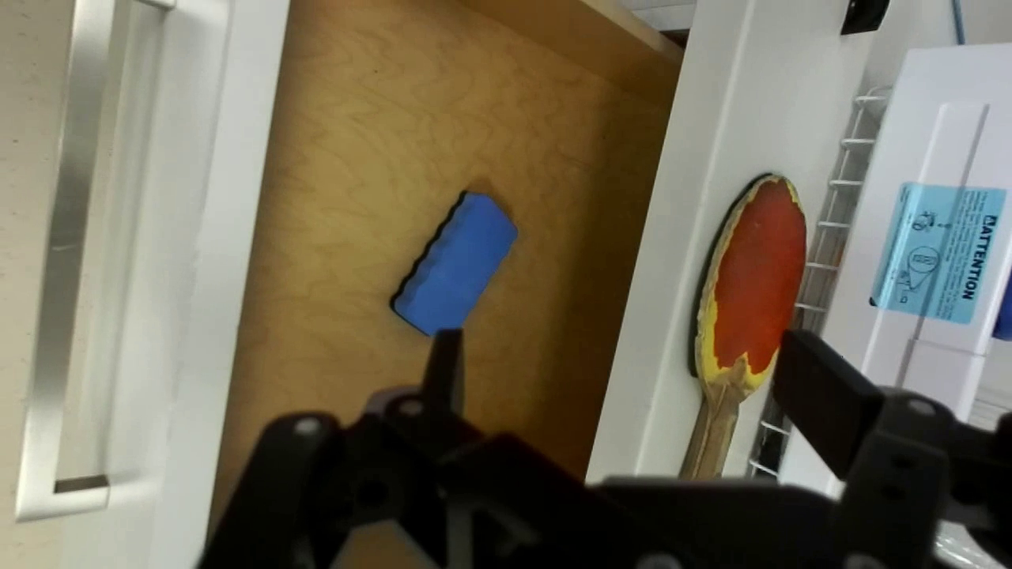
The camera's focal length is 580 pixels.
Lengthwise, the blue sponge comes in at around 11.0 cm.
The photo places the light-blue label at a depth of 41.6 cm.
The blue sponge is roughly 5.4 cm across.
